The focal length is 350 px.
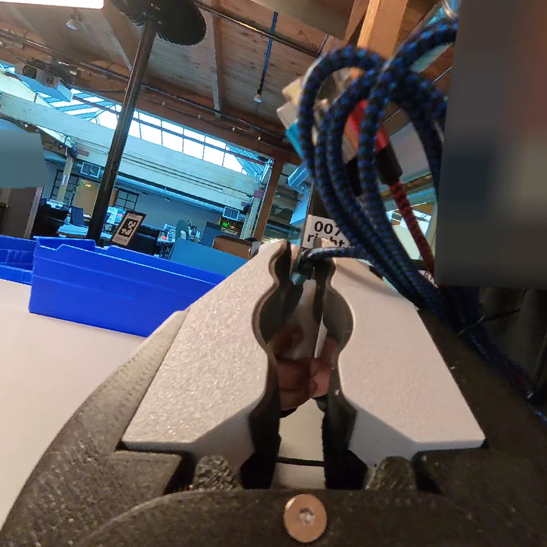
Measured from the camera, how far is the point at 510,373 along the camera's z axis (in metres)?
0.10

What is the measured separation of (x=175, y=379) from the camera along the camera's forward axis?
7.8 centimetres

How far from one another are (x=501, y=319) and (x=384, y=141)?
1.153ft

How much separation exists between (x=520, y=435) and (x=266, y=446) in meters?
0.26

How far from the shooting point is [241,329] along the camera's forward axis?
0.09 meters

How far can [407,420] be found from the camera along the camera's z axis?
0.213 ft

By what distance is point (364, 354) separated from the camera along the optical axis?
80 millimetres

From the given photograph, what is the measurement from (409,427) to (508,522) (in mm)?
19

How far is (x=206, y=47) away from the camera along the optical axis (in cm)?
448.6

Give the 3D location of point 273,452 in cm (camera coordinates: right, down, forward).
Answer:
(0.2, 14.9, 29.2)

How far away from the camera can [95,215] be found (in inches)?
60.34

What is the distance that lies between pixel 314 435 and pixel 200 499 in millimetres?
330

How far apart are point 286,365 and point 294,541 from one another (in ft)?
0.60

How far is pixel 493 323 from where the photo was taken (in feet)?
1.18

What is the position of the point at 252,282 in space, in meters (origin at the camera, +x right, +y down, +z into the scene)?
(-0.006, 0.003, 0.108)

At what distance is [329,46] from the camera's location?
11.334 feet

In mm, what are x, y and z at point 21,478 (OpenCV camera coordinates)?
(-141, 116, 211)
